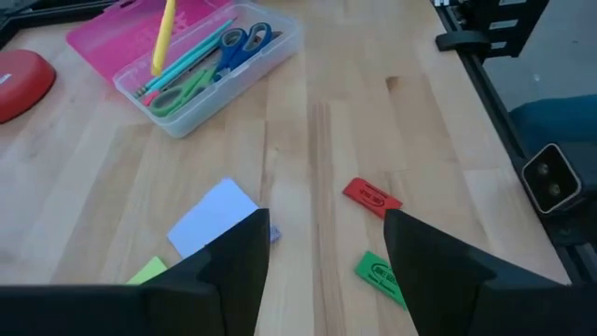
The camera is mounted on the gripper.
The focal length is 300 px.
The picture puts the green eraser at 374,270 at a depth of 23 cm.
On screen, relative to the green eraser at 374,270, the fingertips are higher.
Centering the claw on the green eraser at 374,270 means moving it 5 cm right and 9 cm down.
